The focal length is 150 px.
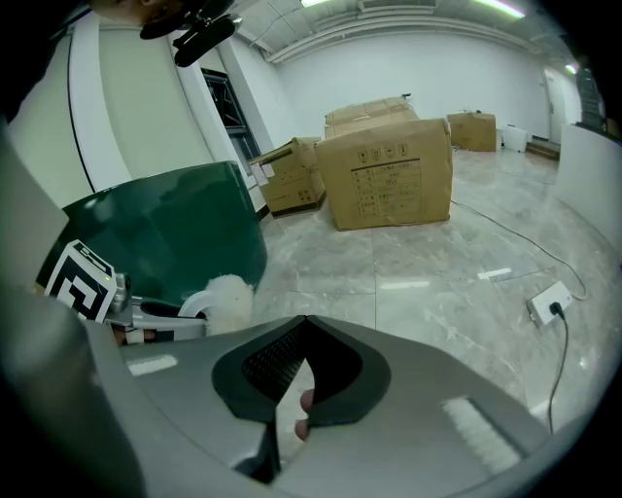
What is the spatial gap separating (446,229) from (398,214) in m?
0.225

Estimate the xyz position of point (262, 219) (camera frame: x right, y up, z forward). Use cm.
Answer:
(-46.0, 24.8, 141.1)

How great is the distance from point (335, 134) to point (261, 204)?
39.08 inches

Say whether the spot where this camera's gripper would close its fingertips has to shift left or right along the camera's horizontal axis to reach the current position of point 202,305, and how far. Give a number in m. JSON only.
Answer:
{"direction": "left", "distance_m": 0.138}

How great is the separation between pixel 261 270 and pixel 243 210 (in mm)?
289

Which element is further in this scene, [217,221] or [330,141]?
[330,141]

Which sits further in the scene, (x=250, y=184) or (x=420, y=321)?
(x=250, y=184)

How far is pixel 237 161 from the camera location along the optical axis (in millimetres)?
1159

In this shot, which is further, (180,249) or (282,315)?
(282,315)

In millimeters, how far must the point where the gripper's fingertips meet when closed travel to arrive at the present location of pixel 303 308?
394

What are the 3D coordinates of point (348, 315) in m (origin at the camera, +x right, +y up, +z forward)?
(0.113, -0.207, 0.398)

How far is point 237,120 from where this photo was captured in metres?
1.470

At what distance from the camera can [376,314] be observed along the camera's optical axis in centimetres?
36.9

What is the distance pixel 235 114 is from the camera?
142.0 cm

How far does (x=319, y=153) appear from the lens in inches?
21.53

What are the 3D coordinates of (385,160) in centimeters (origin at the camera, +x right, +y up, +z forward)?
(28.6, 31.6, 48.1)

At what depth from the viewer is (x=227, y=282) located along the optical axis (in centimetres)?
19.9

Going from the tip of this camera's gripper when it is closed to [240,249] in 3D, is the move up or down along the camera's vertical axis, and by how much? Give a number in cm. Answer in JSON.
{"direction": "up", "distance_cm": 3.4}

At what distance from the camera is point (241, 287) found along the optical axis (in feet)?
0.677

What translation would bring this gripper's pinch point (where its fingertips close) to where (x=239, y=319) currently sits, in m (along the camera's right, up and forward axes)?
(-0.090, -0.051, 0.075)

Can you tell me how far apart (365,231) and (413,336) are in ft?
1.650

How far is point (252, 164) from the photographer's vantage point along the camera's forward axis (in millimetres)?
1002

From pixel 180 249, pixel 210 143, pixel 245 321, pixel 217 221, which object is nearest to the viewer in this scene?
pixel 245 321

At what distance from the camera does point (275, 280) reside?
0.624 m

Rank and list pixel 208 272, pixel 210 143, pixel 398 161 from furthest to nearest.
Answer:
pixel 210 143 > pixel 398 161 > pixel 208 272

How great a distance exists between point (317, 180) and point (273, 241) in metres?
0.570

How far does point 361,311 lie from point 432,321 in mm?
197
